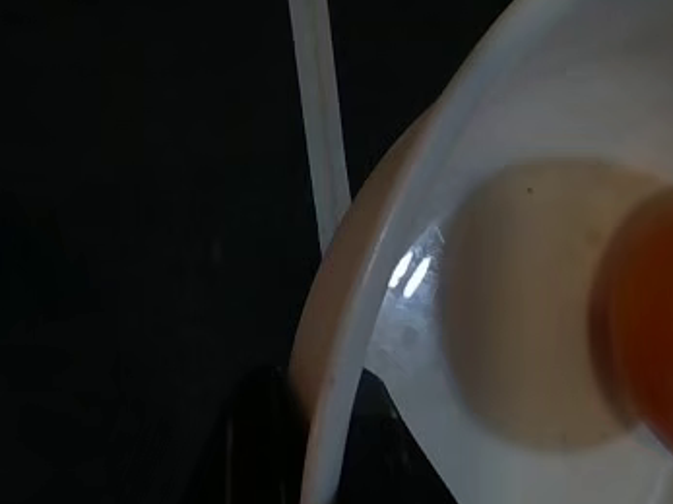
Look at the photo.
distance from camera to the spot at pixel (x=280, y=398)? Its depth is about 0.081 metres.
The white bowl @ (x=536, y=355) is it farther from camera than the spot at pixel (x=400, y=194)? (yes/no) yes
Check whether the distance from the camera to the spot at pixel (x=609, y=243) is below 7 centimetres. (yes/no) no
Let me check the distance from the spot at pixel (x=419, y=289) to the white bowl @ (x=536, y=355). 0.028 metres
